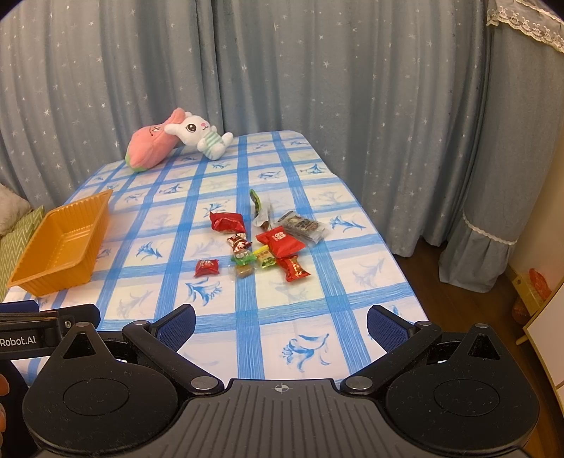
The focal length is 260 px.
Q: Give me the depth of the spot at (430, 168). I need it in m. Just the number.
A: 1.058
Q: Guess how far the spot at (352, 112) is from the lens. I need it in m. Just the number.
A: 0.935
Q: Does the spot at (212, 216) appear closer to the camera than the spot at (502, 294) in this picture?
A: Yes
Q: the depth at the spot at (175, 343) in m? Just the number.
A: 0.098
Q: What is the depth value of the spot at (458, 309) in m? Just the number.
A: 1.119
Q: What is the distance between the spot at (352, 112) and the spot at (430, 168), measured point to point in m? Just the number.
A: 0.467
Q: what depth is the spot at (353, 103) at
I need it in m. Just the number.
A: 0.914
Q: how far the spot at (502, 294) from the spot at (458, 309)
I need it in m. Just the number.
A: 0.402
